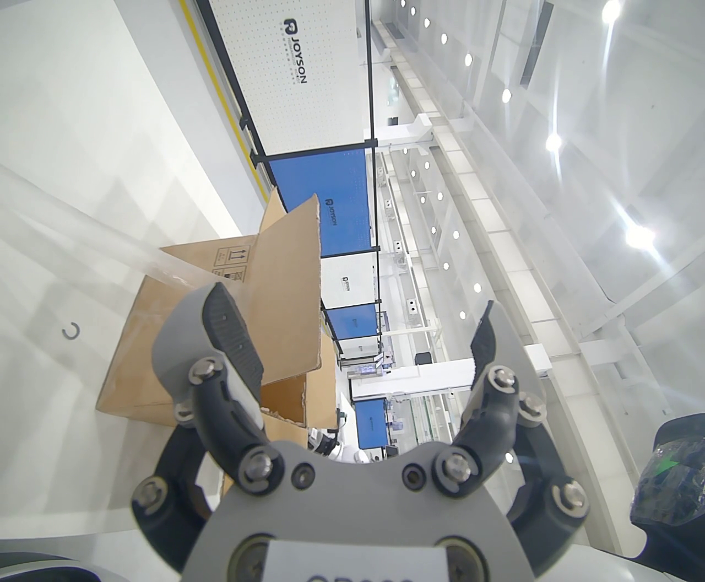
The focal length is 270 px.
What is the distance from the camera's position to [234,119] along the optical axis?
2159 mm

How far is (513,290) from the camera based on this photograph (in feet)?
14.979

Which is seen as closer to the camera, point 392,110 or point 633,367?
point 633,367

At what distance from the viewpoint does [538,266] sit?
15.206 feet

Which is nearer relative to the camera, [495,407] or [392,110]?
[495,407]

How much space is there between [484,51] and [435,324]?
19.015ft

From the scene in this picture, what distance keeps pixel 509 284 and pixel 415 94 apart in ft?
18.200

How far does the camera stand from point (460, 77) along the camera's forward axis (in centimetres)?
571.4

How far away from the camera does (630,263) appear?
3141 millimetres

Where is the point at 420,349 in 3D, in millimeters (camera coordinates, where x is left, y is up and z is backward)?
(-1548, -1485, -6656)

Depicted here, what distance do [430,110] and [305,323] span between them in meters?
7.925

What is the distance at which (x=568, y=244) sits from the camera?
4002mm

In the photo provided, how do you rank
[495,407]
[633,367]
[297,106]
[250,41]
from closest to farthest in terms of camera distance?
[495,407]
[250,41]
[297,106]
[633,367]

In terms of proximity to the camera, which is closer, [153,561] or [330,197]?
[153,561]

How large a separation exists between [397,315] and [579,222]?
4140 millimetres

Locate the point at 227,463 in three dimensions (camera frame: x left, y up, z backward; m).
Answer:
(0.035, -0.045, -0.067)

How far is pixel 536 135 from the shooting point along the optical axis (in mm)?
4196

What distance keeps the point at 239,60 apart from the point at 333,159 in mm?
1049

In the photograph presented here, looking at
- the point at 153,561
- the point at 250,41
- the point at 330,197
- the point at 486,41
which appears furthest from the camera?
the point at 486,41

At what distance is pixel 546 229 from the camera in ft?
14.222

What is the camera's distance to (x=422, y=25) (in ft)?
21.274

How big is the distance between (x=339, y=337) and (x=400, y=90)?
267.34 inches

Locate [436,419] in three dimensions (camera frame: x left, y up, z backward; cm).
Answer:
(-187.2, -313.6, -633.6)
